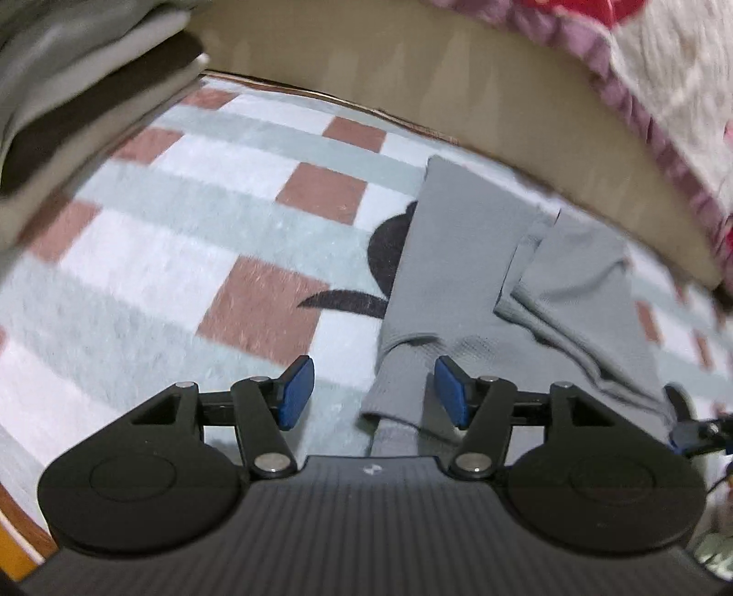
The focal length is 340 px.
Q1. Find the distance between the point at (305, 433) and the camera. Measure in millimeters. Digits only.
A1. 169

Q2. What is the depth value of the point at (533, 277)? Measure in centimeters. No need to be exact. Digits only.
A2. 27

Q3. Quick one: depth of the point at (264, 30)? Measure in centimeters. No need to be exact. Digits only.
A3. 36

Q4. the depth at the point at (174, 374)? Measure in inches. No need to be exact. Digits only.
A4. 6

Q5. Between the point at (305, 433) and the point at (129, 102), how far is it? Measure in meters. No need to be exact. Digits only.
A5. 0.36

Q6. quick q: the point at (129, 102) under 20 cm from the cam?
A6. No

